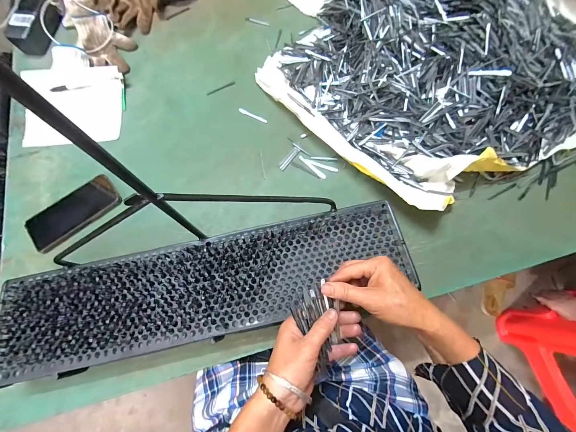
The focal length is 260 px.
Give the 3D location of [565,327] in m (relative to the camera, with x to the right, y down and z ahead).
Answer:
(0.854, 0.343, 0.800)

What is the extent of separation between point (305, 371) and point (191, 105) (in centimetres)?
56.4

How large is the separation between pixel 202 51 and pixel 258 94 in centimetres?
21.0

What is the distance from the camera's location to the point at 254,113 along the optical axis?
56.3 cm

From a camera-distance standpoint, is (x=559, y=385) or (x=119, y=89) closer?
(x=119, y=89)

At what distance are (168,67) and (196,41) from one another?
0.353 ft

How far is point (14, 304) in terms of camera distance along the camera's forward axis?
0.375 meters

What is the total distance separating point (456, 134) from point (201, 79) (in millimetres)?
561

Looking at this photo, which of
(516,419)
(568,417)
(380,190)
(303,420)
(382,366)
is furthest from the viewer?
(568,417)

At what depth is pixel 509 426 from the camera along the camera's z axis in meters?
0.259

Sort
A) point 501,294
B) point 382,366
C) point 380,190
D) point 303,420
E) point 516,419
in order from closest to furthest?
point 516,419 → point 303,420 → point 382,366 → point 380,190 → point 501,294

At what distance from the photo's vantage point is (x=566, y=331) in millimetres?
793

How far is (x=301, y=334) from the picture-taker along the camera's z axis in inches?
12.30

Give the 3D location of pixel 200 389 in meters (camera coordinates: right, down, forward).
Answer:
(-0.159, 0.316, 0.474)

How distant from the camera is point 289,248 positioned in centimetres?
40.1

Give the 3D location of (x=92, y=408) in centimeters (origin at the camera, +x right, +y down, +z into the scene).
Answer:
(-66.2, 65.2, 88.1)

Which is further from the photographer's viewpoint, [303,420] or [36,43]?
[36,43]

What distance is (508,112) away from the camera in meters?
0.490

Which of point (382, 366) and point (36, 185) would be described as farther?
point (36, 185)

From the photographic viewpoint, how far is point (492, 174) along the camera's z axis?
19.54 inches

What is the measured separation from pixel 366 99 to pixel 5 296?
686mm

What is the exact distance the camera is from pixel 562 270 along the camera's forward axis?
1.022m

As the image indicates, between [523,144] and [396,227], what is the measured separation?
32.8 centimetres
